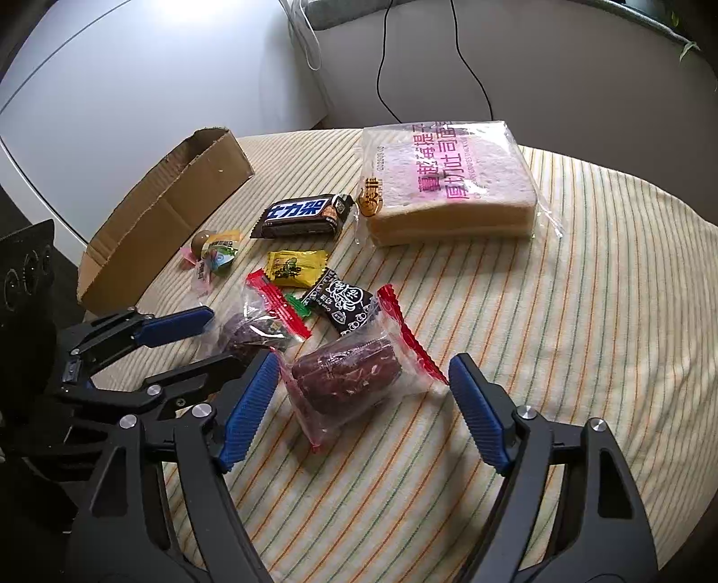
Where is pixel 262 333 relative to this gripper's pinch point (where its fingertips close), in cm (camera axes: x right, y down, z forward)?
(-5.2, -1.0, 0.7)

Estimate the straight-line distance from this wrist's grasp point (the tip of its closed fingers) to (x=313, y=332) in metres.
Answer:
0.041

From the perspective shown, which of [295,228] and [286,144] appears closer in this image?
[295,228]

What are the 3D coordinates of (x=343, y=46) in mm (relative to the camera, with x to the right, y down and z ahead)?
(-36, -500, 425)

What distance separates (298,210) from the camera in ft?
0.631

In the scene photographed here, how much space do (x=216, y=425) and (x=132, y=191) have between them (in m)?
0.414

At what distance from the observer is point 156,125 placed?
0.315 meters

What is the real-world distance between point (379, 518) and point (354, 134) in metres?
0.322

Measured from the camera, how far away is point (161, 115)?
0.314 m

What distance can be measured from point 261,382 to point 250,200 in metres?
0.219

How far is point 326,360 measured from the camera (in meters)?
0.115

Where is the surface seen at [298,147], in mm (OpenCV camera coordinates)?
(-74, -160, 293)

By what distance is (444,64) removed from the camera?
37.7cm

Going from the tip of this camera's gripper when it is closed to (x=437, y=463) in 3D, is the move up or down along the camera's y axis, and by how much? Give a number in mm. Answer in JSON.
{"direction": "down", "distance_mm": 45}

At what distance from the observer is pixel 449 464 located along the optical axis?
0.099 meters

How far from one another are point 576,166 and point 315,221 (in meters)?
0.222

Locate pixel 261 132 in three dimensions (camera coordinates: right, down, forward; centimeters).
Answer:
(-21.5, -32.7, 50.9)

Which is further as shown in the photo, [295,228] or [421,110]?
[421,110]

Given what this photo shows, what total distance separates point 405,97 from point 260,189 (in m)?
0.407

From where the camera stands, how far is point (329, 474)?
11.0 cm

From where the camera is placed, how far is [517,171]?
0.140 metres

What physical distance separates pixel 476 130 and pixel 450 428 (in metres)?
0.181

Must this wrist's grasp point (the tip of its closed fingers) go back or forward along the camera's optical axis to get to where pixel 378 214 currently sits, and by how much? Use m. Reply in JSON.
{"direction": "forward", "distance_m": 0.023}

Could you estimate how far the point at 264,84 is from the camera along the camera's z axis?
17.97 inches

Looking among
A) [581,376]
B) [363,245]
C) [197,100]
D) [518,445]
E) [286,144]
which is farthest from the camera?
[197,100]

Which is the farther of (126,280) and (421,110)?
(421,110)

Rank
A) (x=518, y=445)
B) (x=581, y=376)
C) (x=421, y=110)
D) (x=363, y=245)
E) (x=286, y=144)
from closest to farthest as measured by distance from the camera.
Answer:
(x=518, y=445), (x=581, y=376), (x=363, y=245), (x=286, y=144), (x=421, y=110)
